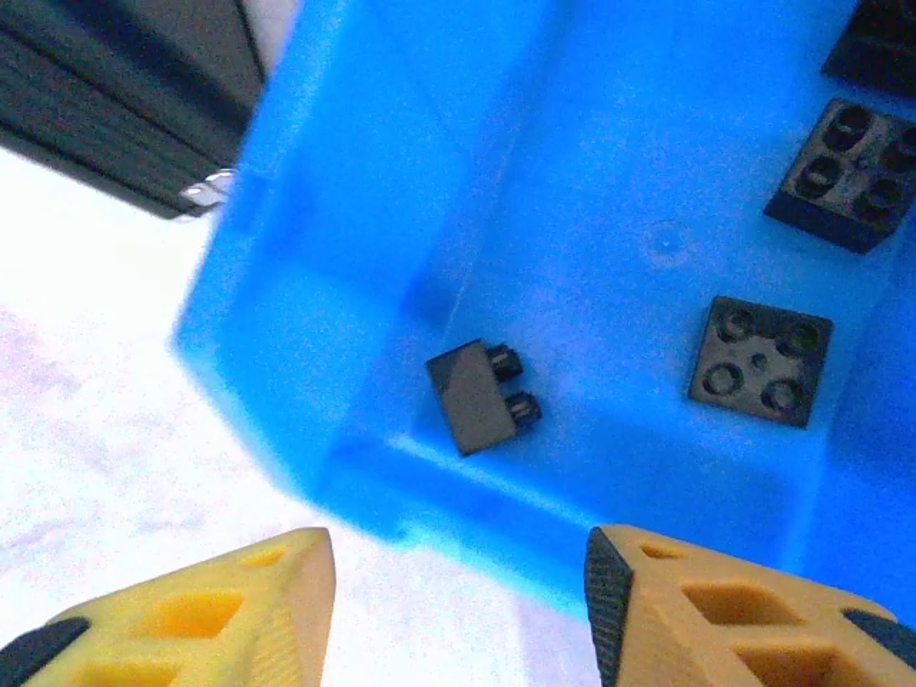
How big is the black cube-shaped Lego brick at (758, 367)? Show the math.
Actual size ≈ 3.0 cm
Edge pixels: (747, 412), (774, 308)
Size in pixels = √((774 - 747)² + (412 - 308)²) = 107 px
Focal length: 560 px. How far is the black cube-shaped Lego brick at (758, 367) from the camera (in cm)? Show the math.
Depth = focal length × actual size / size in pixels = 560 × 3.0 / 107 = 15.7 cm
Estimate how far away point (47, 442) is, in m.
0.26
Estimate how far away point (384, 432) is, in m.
0.19
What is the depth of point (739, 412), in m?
0.16
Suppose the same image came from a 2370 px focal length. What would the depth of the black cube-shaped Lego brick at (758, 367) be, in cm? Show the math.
Depth = focal length × actual size / size in pixels = 2370 × 3.0 / 107 = 66.4 cm
